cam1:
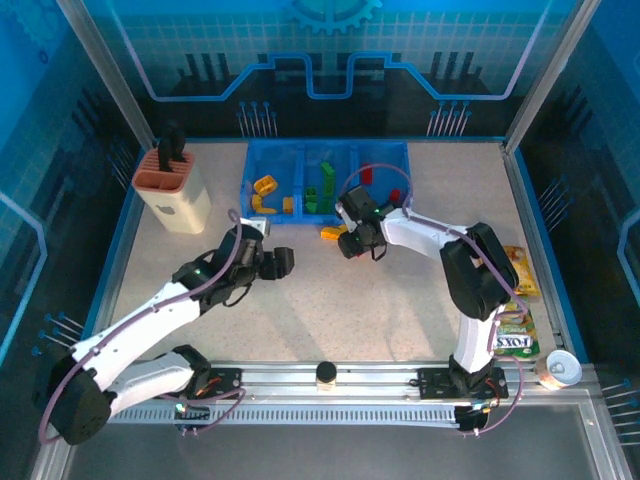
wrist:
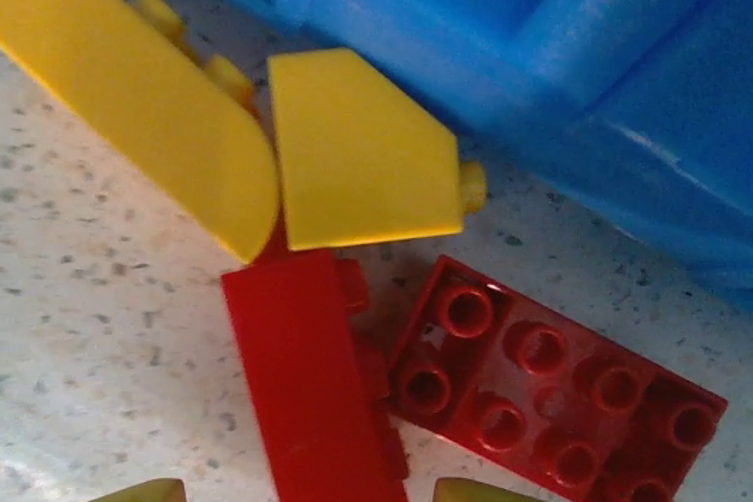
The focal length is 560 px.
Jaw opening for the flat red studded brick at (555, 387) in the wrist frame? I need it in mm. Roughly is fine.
Best guess: 31mm.
